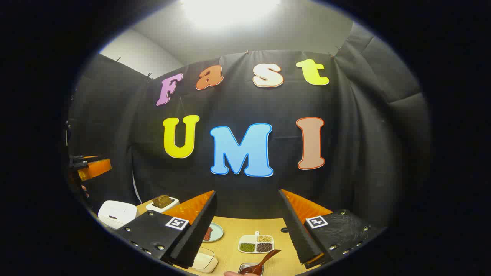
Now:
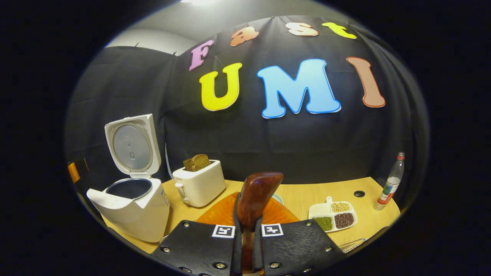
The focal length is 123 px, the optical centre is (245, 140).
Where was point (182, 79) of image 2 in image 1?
[149, 114]
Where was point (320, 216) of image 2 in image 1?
[247, 242]
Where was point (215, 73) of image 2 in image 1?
[177, 120]
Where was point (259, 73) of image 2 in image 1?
[212, 132]
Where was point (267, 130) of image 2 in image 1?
[214, 181]
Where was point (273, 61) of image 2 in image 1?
[227, 118]
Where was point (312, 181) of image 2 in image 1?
[248, 218]
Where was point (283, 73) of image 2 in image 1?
[231, 136]
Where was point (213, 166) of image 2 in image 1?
[174, 204]
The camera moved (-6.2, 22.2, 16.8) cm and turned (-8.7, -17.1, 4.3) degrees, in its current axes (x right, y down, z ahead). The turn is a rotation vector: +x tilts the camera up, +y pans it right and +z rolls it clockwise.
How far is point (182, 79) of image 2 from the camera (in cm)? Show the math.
Match in image 1: (149, 114)
Lens distortion: too large to triangulate
Estimated depth ≈ 77.6 cm
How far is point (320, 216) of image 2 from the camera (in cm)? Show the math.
Match in image 1: (247, 242)
Lens distortion: too large to triangulate
Estimated depth ≈ 25.9 cm
